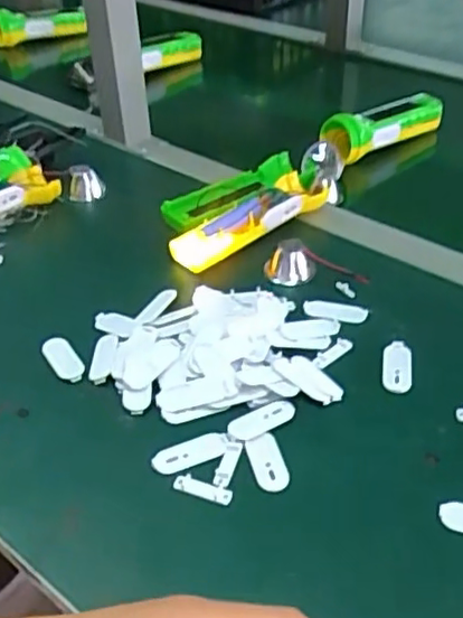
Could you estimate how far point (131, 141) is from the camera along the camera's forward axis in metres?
0.868

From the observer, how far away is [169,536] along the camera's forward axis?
1.321 feet

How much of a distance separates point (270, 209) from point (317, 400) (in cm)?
22.7

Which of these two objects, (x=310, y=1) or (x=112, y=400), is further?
(x=310, y=1)

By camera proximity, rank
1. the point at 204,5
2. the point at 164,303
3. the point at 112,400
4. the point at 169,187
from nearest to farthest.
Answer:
the point at 112,400
the point at 164,303
the point at 169,187
the point at 204,5

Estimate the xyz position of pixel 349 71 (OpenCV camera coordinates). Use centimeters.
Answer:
(19.2, -38.4, 115.2)

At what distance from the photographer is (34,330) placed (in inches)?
22.12

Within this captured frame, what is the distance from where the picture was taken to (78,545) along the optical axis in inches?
15.67

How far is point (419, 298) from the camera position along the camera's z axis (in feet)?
1.890

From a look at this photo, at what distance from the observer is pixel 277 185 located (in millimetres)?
697

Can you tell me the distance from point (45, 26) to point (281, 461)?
40.47 inches

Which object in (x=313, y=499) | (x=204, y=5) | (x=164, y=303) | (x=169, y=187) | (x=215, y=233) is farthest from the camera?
(x=204, y=5)

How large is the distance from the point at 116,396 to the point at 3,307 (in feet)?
0.544

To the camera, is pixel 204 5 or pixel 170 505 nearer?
pixel 170 505

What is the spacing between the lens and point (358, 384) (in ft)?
1.627

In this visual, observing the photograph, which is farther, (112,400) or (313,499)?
(112,400)

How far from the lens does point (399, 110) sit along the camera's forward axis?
836 millimetres

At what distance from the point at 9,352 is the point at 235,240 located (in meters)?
0.219

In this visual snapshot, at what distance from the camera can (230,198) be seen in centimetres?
69.2

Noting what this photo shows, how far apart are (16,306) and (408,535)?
0.375m

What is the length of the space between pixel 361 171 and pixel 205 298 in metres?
0.345

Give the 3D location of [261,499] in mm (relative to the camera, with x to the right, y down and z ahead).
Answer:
(18, 117, 420)

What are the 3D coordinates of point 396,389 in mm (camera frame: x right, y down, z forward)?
(117, 57, 490)
